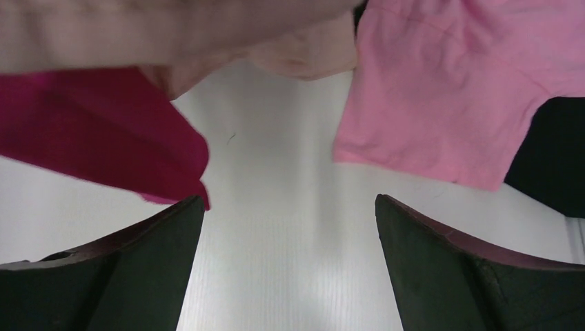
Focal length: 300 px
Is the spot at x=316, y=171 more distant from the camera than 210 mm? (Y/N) Y
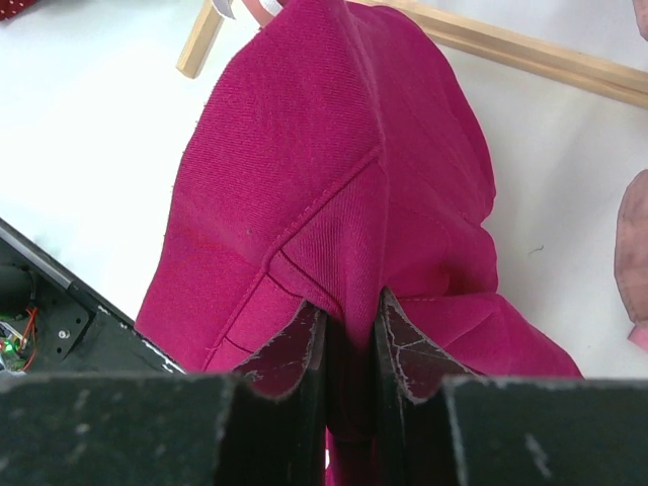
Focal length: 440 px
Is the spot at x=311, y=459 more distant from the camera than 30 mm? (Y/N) Y
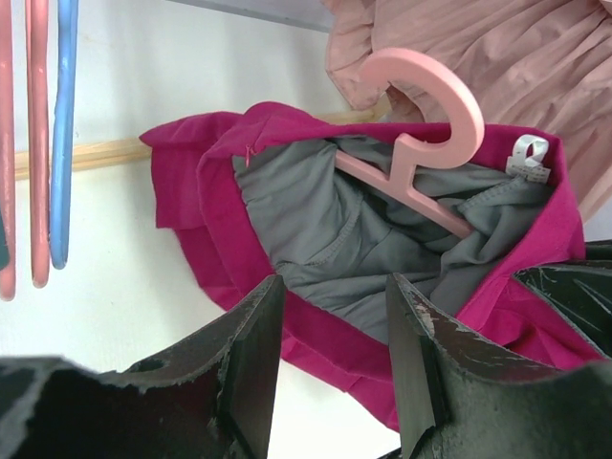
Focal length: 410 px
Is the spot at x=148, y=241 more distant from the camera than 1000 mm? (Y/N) N
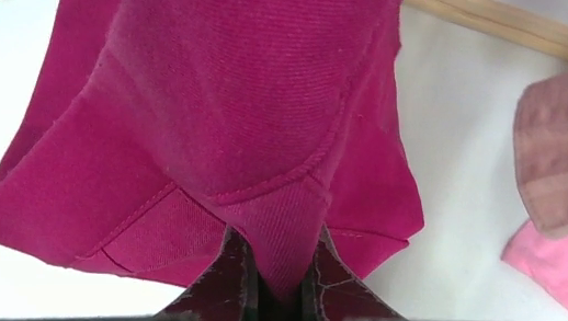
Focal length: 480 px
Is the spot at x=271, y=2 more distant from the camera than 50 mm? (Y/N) Y
